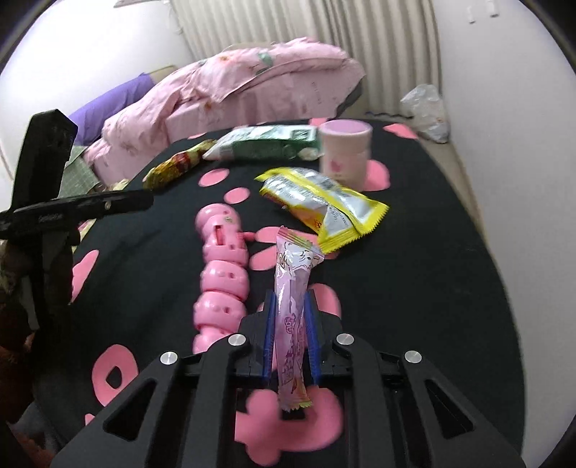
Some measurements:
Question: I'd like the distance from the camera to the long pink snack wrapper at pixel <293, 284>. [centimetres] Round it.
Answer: roughly 12 centimetres

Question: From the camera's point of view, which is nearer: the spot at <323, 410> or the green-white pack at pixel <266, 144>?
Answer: the spot at <323, 410>

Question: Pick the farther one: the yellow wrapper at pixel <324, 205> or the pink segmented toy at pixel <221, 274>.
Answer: the yellow wrapper

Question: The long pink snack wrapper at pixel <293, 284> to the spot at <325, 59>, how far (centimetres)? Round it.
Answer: roughly 82 centimetres

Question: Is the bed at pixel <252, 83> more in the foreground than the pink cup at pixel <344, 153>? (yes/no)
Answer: no

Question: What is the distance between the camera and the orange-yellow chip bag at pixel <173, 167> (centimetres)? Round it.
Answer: roughly 29 centimetres

